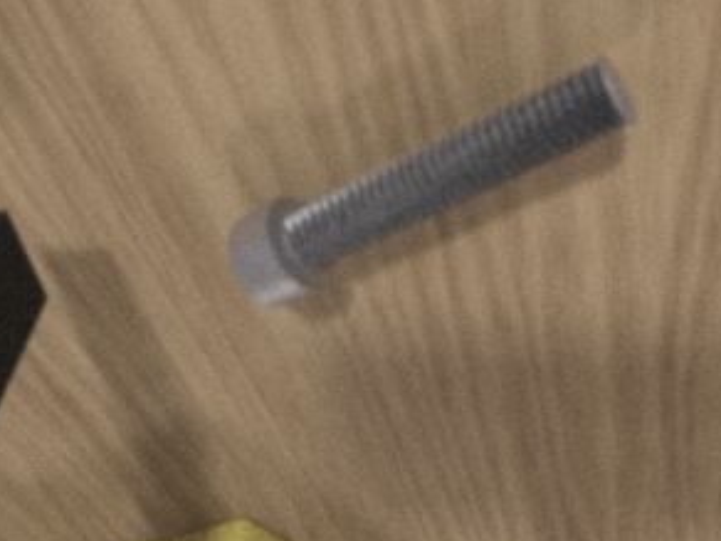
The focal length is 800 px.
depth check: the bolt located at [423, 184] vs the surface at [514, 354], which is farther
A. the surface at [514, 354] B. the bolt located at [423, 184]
A
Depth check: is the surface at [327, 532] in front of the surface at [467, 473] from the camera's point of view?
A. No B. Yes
A
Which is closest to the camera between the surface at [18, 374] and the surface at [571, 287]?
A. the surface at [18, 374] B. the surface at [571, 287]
B
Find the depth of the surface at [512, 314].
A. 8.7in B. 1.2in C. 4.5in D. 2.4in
C
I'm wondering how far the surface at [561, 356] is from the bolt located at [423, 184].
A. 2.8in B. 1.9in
B
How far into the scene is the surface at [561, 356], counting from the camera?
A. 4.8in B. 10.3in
A
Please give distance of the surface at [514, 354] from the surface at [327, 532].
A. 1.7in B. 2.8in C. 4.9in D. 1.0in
B
